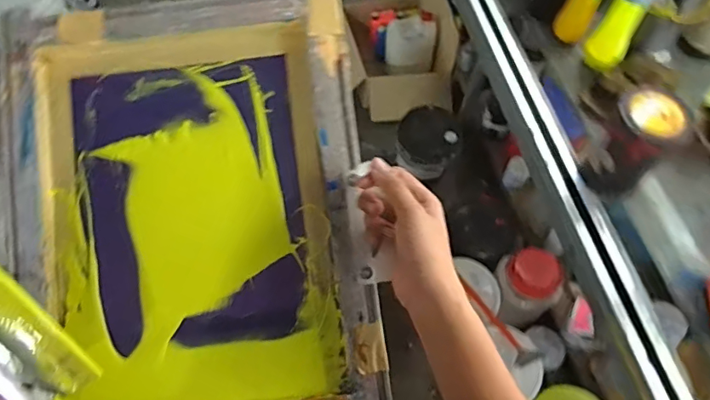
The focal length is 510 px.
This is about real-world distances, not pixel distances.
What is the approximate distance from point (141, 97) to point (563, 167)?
0.73 meters

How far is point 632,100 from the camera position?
85.2 cm

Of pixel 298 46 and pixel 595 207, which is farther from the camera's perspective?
pixel 595 207

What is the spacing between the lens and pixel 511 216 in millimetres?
1798

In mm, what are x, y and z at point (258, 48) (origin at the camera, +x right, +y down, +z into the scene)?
(-112, -171, 577)

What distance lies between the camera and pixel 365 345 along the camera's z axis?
50.4 cm

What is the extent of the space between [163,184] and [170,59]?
14.4cm

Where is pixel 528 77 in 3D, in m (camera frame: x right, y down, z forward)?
(0.358, -0.254, 1.106)

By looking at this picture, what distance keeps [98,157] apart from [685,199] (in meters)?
0.99

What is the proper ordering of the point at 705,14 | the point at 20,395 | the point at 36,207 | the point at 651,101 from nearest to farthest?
the point at 20,395 < the point at 36,207 < the point at 651,101 < the point at 705,14

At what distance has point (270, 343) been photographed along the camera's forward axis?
52.1cm

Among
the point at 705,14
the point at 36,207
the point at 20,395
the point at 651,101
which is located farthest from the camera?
the point at 705,14

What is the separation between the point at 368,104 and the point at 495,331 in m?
1.09

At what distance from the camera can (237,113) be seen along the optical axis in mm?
569

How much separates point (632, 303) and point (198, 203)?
2.166ft

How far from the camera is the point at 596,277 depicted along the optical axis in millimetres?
839

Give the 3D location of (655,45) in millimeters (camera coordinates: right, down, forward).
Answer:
(657, -338, 1190)

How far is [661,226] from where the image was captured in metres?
0.96

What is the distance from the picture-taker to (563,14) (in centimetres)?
115.9

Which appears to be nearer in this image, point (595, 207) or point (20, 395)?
point (20, 395)

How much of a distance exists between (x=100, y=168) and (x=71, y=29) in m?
0.16

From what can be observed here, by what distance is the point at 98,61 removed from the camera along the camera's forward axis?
1.862 ft
